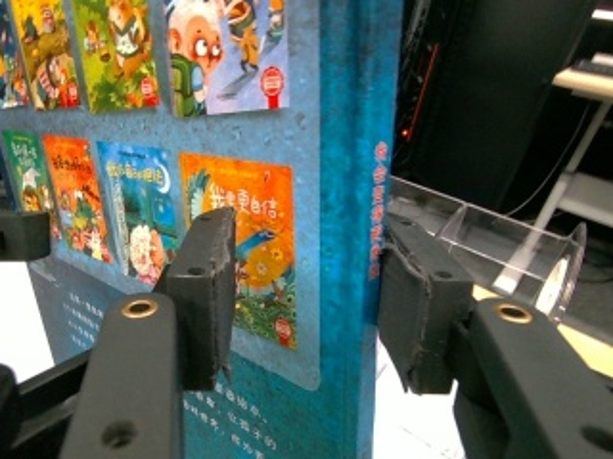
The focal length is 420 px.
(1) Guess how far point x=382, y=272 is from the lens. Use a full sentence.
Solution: Point x=382, y=272 is at a depth of 9.6 cm.
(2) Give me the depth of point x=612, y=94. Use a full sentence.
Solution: Measured from the camera, point x=612, y=94 is 118.8 cm away.
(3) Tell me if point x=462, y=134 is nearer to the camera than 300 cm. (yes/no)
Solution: yes
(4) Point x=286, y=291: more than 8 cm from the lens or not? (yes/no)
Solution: yes
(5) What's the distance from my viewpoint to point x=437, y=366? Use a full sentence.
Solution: Along the camera's viewing axis, point x=437, y=366 is 8.3 cm out.
